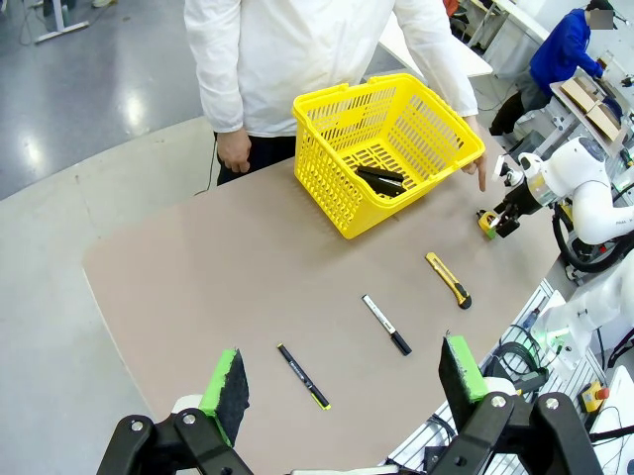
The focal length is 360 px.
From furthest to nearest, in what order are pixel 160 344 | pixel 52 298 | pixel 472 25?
pixel 472 25 → pixel 52 298 → pixel 160 344

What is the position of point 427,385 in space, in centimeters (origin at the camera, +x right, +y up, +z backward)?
(20.7, -26.7, -61.0)

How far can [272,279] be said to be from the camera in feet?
2.079

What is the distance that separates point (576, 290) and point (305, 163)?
2412 mm

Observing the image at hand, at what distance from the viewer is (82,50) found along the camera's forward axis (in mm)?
1986

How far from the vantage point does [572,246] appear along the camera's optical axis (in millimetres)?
2116

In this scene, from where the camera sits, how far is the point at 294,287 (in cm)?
63.8

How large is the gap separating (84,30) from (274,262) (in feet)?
9.583

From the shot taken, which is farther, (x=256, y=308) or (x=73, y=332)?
(x=73, y=332)

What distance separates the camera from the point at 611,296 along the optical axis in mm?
711

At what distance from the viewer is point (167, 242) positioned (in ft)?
2.005

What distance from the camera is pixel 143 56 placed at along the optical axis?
208.2 cm

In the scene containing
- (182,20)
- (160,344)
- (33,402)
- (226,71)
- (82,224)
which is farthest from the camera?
(182,20)

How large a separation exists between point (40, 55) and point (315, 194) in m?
2.759

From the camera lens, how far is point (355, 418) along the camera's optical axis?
0.551 metres

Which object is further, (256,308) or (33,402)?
(33,402)

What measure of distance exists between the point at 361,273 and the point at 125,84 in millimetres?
2089

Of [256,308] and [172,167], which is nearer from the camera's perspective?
[256,308]

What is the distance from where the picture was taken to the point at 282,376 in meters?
0.557

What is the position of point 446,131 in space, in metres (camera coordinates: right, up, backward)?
(0.289, 0.246, -0.736)

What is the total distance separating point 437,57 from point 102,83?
212.6 cm

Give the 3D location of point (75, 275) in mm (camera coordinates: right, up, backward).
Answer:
(-1049, -147, -1321)

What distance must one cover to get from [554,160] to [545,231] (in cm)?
39.3
